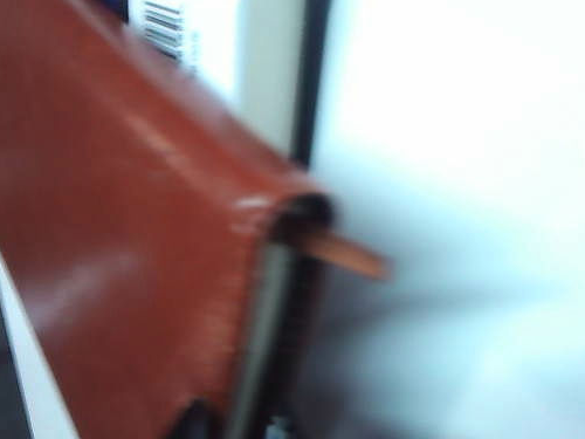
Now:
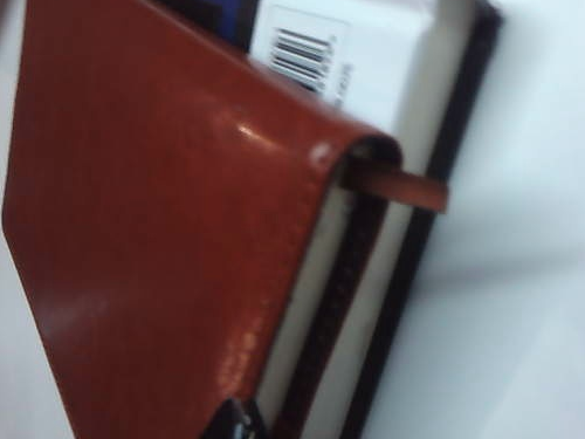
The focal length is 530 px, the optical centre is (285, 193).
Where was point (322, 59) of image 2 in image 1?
[177, 27]
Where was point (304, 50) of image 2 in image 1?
[164, 21]
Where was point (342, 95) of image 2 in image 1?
[195, 61]
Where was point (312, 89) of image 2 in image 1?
[175, 57]
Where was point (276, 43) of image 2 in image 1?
[145, 16]
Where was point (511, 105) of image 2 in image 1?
[350, 52]
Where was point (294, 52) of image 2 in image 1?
[158, 23]
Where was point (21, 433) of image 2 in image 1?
[52, 401]
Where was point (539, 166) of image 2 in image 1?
[376, 108]
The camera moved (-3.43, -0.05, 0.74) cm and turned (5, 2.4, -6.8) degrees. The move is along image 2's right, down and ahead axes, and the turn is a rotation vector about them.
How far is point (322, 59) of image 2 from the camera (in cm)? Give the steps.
Match in image 1: (177, 27)
Lens distortion: small
With the camera's turn undone = (177, 27) rotated by (-5, -2.4, 6.8) degrees = (174, 63)
Disparity in x = 174 − 322 = -148 px
Pixels from centre = 174 − 285 = -111 px
Depth = (focal length × move right − pixels from centre × move ahead) / disparity = (530 × (-3.43) − (-111) × 0.74) / (-148) = (-1817.9 − (-82.14)) / (-148) = -1735.76 / (-148) = 11.7 cm
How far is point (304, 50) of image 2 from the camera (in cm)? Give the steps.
Match in image 1: (164, 21)
Lens distortion: small
With the camera's turn undone = (164, 21) rotated by (-5, -2.4, 6.8) degrees = (162, 55)
Disparity in x = 162 − 304 = -142 px
Pixels from centre = 162 − 285 = -123 px
Depth = (focal length × move right − pixels from centre × move ahead) / disparity = (530 × (-3.43) − (-123) × 0.74) / (-142) = (-1817.9 − (-91.02)) / (-142) = -1726.88 / (-142) = 12.2 cm
